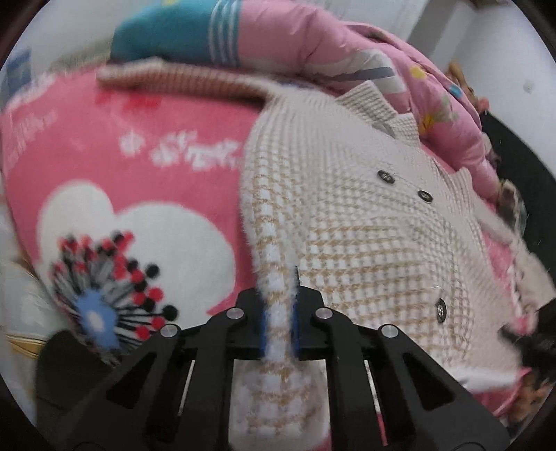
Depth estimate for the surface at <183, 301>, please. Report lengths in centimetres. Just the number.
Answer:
12.0
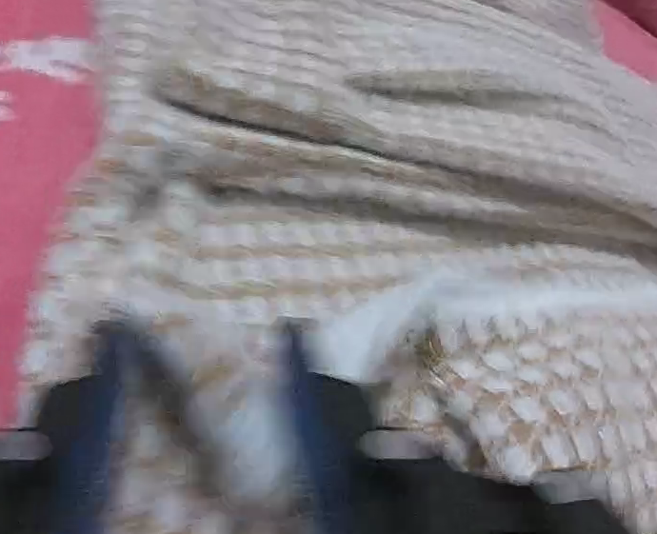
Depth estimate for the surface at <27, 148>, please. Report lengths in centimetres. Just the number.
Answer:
17.6
